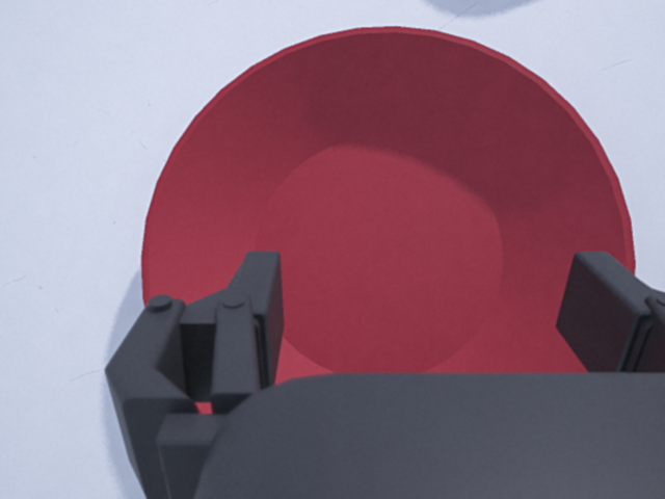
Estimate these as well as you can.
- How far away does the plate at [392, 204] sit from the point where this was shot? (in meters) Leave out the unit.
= 0.194
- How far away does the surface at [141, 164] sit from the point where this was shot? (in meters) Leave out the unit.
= 0.215
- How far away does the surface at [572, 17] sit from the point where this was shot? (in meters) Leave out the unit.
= 0.207
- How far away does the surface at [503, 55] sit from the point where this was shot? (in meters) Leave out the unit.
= 0.180
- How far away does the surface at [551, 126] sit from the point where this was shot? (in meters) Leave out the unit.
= 0.176
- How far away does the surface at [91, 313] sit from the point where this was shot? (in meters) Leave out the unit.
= 0.202
